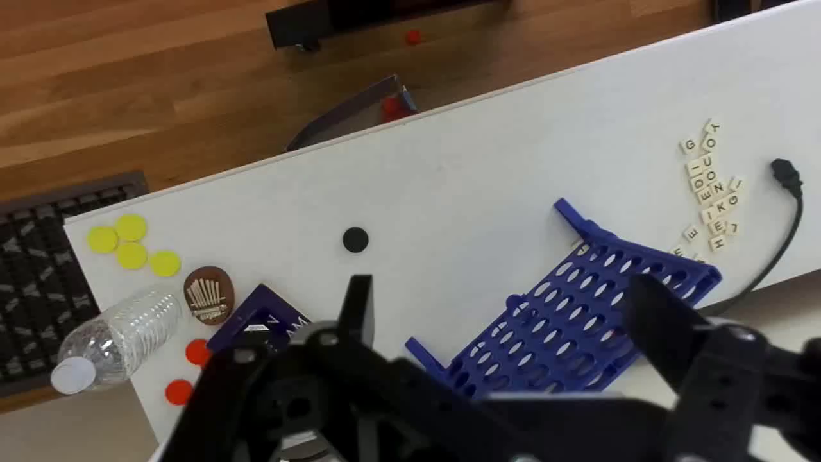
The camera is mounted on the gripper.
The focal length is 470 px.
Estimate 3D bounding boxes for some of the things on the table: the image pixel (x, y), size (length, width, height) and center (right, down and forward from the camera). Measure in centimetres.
1. clear plastic bottle: [103, 352]; [5.8, 5.5, 18.1]; [-27.9, 9.9, 48.6] cm

